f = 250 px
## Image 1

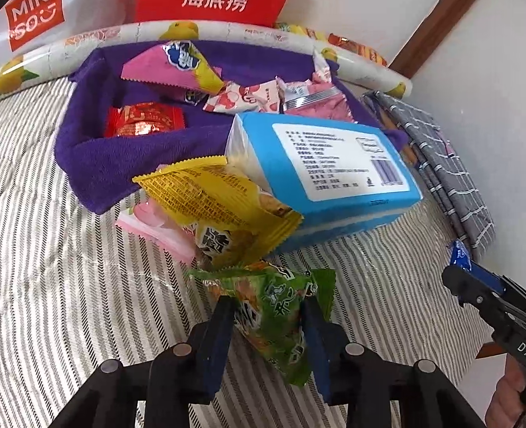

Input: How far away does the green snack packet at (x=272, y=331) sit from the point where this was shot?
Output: 4.1in
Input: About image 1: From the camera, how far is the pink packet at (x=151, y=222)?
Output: 5.2in
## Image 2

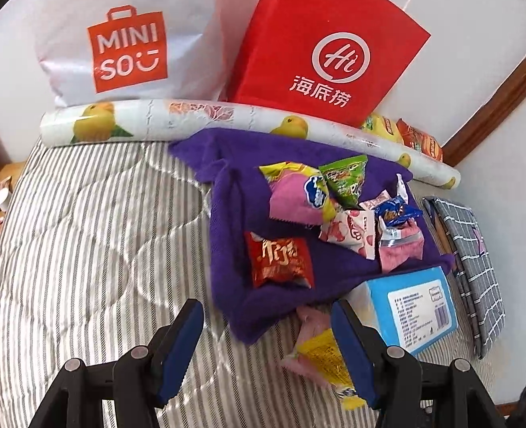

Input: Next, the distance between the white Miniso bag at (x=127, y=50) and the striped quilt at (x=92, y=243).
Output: 8.2in
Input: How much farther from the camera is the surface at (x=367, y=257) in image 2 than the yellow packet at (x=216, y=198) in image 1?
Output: 6.1in
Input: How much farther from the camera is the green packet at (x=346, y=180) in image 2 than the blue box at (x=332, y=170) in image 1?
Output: 5.6in
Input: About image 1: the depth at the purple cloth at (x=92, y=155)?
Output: 5.1in
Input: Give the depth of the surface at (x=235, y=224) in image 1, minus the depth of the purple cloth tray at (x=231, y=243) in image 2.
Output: -3.3in
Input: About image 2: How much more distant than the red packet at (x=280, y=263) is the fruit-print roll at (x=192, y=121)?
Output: 1.9in
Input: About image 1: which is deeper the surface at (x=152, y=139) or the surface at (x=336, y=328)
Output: the surface at (x=152, y=139)
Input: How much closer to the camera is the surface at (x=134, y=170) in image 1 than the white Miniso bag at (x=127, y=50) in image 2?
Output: 1.6in
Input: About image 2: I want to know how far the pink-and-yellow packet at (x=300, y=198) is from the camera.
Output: 8.9in
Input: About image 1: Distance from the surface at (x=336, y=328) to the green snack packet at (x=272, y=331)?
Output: 1.3in
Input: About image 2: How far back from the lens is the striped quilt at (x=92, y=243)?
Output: 7.6in
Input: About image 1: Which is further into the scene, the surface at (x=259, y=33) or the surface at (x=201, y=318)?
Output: the surface at (x=259, y=33)
